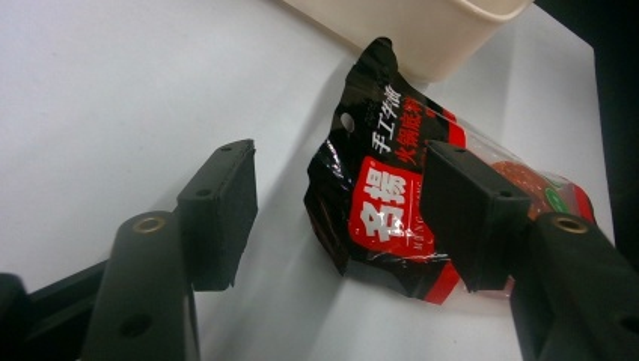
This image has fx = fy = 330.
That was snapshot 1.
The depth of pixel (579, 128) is 24 cm.
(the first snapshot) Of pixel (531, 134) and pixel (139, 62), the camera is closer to pixel (139, 62).
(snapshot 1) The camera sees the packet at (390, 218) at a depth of 12 cm.
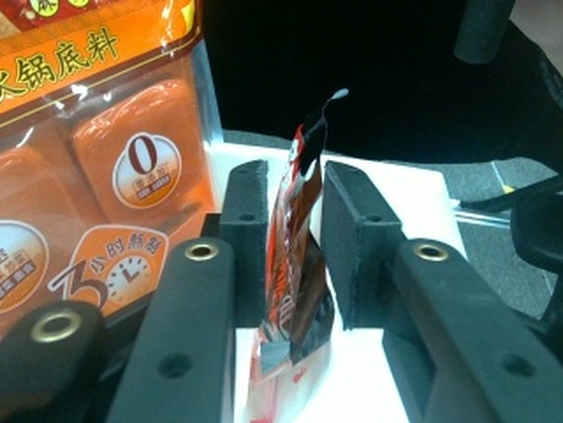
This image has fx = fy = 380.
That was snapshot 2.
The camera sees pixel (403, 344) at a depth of 8 cm.
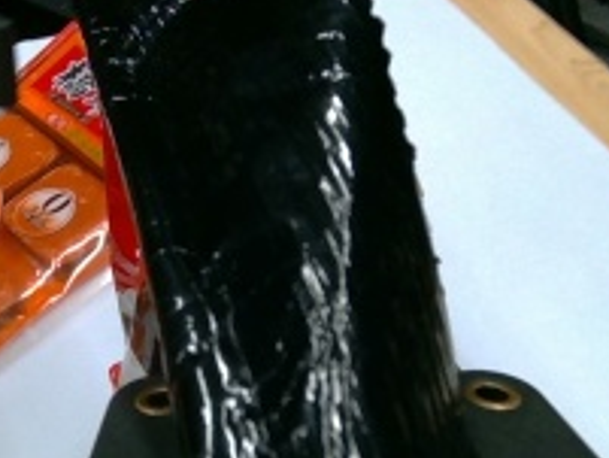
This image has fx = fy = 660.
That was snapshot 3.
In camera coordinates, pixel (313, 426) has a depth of 6 cm.
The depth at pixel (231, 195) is 7 cm.
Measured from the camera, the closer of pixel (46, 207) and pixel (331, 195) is pixel (331, 195).
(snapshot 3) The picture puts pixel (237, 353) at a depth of 6 cm.
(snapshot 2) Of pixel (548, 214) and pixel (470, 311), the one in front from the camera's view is pixel (470, 311).
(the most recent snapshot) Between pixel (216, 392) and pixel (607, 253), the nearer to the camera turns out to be pixel (216, 392).
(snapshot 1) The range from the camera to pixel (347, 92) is 14 cm.
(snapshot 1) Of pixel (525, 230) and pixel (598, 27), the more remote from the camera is pixel (598, 27).
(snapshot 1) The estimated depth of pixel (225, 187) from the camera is 7 cm.
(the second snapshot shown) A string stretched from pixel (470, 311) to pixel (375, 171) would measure 31 cm.
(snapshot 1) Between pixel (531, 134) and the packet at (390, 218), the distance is 15 cm.
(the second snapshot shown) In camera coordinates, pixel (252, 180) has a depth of 10 cm.
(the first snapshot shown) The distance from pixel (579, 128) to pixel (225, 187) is 28 cm.
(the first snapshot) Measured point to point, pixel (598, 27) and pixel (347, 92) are 38 cm apart.
